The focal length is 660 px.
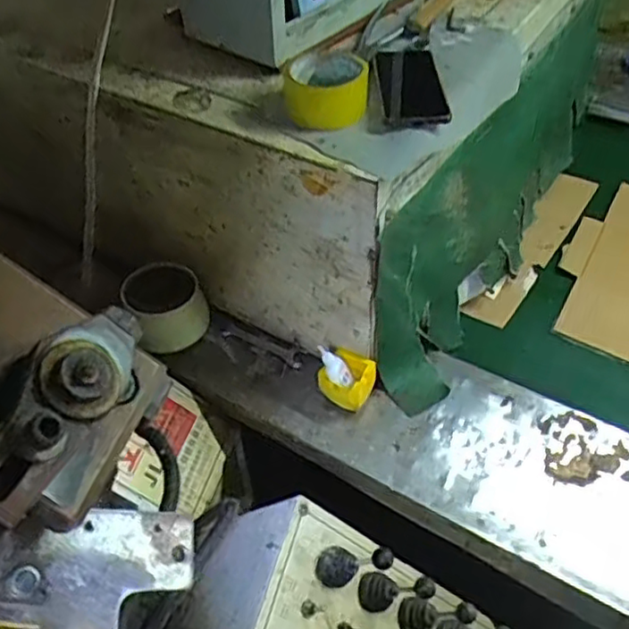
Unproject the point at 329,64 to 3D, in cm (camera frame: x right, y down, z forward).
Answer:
(1.7, -29.5, 78.5)

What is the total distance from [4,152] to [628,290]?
1085mm

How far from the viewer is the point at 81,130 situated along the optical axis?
0.926m

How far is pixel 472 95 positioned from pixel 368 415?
1.486ft

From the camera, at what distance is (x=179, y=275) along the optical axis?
1015 mm

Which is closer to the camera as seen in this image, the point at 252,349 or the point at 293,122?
the point at 293,122

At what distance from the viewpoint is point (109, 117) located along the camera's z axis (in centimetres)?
86.4

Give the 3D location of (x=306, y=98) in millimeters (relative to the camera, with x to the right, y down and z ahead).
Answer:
(-10, -245, 755)

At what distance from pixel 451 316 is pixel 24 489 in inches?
31.55

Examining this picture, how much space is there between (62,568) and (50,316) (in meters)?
0.139

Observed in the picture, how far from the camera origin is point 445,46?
2.903ft

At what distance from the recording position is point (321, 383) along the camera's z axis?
0.898 m

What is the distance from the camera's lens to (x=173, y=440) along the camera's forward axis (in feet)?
3.042

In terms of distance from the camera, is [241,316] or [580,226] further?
[580,226]

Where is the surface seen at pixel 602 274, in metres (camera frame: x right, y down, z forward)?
(0.496, -0.068, 1.143)

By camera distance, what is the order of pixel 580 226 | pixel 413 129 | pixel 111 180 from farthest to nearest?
pixel 580 226
pixel 111 180
pixel 413 129

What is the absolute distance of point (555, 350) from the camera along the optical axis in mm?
1028

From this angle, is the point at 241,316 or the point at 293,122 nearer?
the point at 293,122

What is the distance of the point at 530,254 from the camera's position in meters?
1.154

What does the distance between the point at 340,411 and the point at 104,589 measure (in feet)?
1.825

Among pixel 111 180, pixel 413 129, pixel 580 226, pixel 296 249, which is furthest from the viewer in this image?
pixel 580 226

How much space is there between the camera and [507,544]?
2.556 ft

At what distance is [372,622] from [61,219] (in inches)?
32.09
